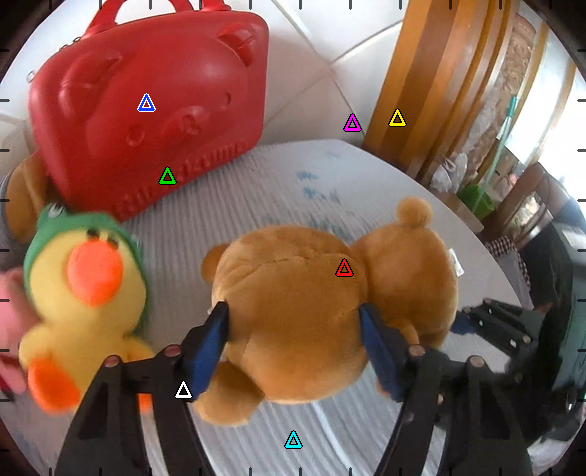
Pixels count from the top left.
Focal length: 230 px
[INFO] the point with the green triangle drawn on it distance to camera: 22.4 centimeters
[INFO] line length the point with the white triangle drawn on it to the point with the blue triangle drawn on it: 22.1 centimeters
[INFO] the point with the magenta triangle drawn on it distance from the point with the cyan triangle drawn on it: 66.6 centimeters
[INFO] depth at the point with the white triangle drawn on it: 6.1 centimeters
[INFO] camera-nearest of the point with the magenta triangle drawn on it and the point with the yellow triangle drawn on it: the point with the yellow triangle drawn on it
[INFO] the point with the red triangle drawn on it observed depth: 12.3 centimeters
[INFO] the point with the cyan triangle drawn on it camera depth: 13.9 centimeters
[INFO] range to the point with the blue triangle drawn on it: 14.2 centimeters
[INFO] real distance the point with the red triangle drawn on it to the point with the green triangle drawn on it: 22.3 centimeters
